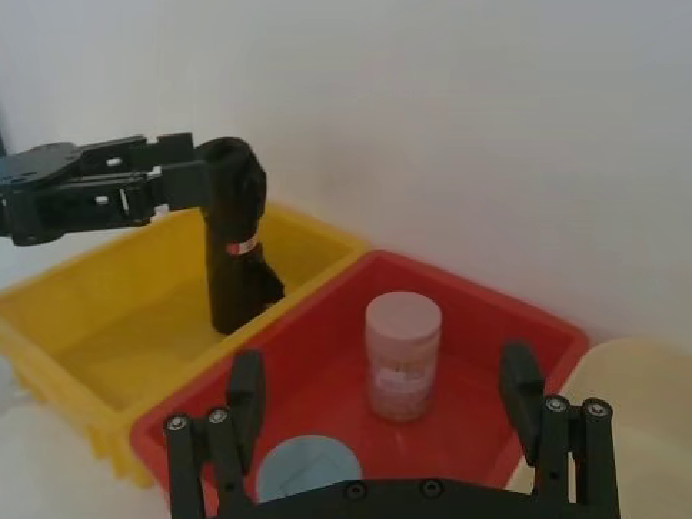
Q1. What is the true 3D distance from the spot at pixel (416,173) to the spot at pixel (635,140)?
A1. 15.7 cm

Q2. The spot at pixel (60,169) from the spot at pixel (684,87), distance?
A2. 30.9 cm

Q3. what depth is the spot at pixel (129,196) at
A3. 22.4 cm

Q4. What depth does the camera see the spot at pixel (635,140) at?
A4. 31.9 cm

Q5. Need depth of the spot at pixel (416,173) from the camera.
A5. 42.6 cm

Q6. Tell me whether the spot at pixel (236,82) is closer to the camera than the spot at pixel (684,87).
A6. no

